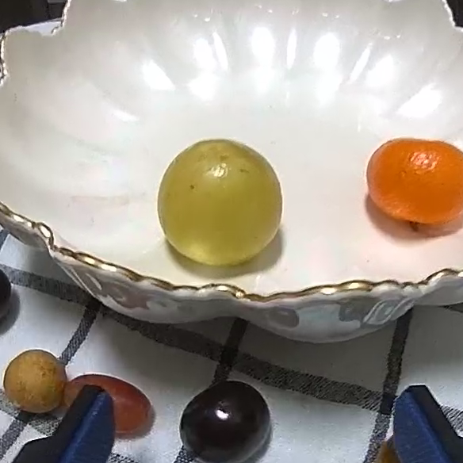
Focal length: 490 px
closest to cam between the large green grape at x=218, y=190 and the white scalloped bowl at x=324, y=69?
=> the large green grape
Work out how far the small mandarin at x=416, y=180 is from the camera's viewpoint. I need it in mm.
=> approximately 188mm
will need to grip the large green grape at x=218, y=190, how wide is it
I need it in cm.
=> approximately 4.6cm
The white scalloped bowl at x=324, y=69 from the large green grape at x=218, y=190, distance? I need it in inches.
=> approximately 6.8in
